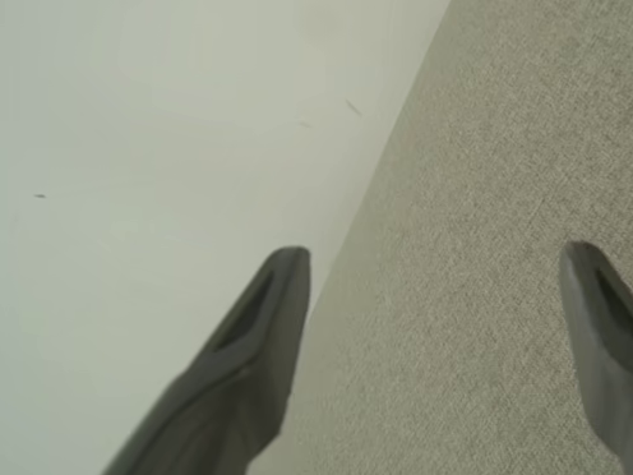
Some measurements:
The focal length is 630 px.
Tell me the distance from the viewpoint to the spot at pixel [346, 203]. 64.9 cm
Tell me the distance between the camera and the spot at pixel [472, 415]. 21.8 cm
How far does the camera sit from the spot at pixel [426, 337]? 26.3 cm
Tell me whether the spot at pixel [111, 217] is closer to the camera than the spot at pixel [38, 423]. yes
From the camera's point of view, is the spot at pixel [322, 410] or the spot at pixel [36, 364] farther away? the spot at pixel [36, 364]
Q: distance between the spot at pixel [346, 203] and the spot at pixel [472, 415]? 44.3 cm
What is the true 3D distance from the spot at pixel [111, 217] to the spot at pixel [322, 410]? 35.4 cm
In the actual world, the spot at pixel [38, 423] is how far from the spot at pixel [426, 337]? 65.7 cm
